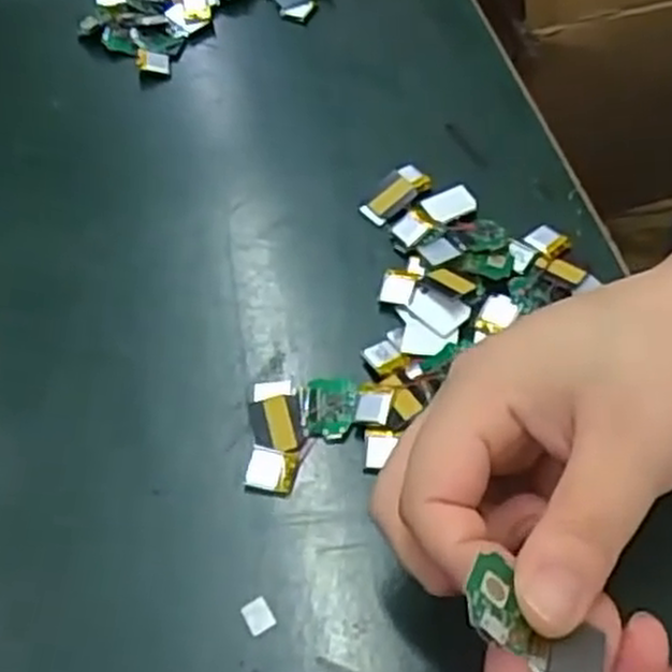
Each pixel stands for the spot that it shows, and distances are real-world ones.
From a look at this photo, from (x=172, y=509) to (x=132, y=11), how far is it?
0.922 feet

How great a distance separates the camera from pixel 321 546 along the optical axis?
307 mm

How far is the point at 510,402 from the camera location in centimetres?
23.1

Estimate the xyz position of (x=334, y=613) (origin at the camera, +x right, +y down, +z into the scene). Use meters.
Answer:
(0.001, 0.091, 0.296)

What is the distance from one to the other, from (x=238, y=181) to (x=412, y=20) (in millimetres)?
151

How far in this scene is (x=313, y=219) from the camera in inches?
15.09

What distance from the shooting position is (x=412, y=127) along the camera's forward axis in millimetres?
412

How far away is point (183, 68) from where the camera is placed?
44.1 centimetres

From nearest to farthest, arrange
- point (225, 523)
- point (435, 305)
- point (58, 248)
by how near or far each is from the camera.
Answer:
point (225, 523)
point (435, 305)
point (58, 248)

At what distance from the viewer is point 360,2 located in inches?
18.57

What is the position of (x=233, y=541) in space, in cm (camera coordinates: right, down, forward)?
(-3.4, 7.1, 31.0)

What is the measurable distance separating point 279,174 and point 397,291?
3.40 inches

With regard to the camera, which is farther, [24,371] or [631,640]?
[24,371]

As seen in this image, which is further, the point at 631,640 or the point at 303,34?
the point at 303,34

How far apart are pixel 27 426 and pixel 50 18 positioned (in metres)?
0.253

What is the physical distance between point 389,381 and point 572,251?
0.344 ft

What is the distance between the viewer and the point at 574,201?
0.383 meters

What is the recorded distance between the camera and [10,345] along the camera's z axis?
35.6 centimetres

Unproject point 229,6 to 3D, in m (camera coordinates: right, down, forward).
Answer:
(-0.059, -0.185, 0.466)

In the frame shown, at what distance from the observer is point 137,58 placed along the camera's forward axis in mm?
440

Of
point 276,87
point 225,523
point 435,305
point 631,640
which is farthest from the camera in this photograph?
point 276,87

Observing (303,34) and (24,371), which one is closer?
(24,371)

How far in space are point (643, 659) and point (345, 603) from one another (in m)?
0.110
